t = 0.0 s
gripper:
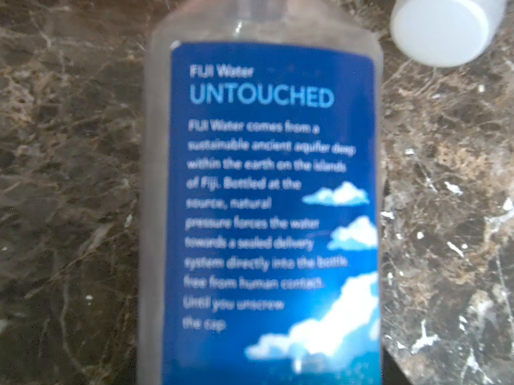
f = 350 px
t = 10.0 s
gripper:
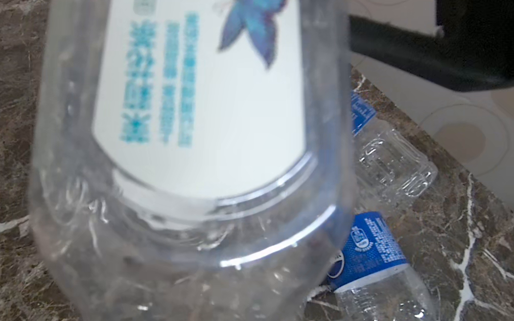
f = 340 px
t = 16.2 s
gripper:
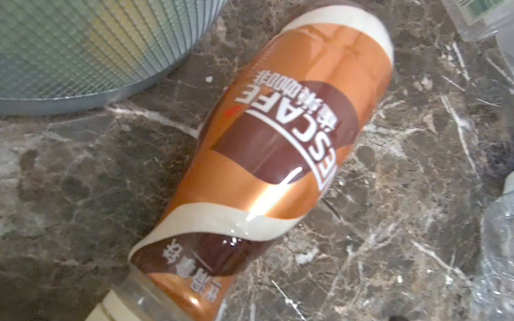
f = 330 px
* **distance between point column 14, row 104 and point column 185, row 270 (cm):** 8
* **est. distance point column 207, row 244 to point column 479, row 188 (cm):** 26
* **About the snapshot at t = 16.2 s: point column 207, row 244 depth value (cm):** 11
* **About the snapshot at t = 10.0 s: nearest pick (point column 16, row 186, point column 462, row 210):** point column 16, row 186
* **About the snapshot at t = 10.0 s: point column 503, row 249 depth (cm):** 45
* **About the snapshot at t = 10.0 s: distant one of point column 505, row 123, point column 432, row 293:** point column 505, row 123
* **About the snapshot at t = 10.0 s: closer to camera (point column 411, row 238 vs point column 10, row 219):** point column 10, row 219
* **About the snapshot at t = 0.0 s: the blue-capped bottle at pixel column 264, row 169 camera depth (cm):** 6
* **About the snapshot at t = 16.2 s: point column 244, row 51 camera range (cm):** 19
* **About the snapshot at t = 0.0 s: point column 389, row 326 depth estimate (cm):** 15
